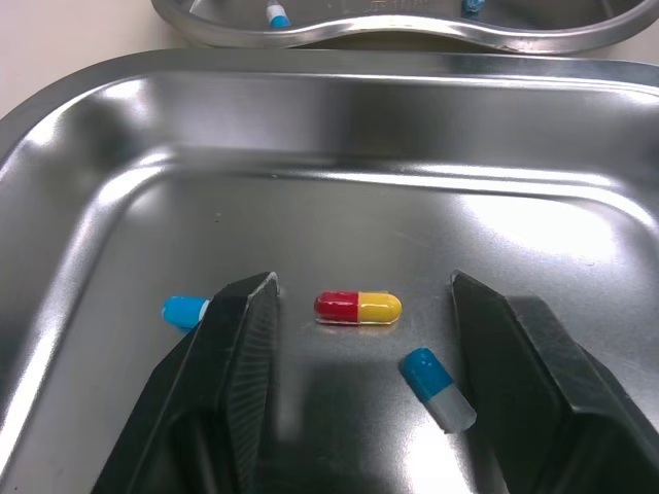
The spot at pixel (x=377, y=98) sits 11.1 centimetres from the camera.
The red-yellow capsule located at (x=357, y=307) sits 9.6 centimetres from the camera.
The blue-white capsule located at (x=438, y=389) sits 8.7 centimetres from the camera.
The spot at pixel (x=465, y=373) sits 9.1 centimetres from the camera.
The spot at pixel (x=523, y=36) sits 11.4 centimetres from the camera.
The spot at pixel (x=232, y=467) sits 6.6 centimetres from the camera.
